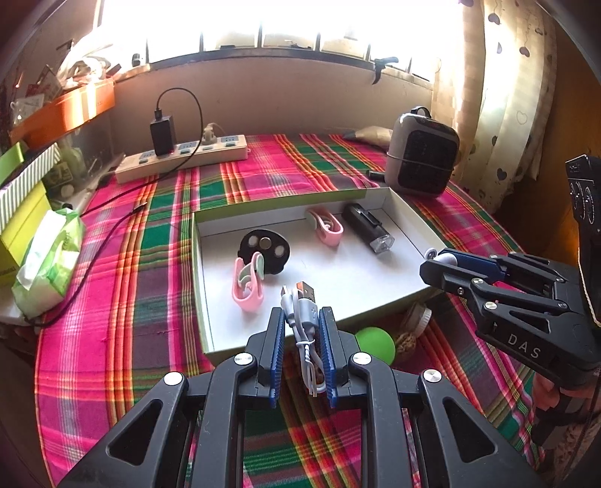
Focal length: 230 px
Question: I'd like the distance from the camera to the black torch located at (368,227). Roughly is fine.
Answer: Approximately 24cm.

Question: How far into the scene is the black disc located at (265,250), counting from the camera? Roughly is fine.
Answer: Approximately 21cm.

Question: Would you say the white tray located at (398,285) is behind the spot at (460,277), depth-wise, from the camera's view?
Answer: Yes.

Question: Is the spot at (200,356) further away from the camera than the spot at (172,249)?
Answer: No.

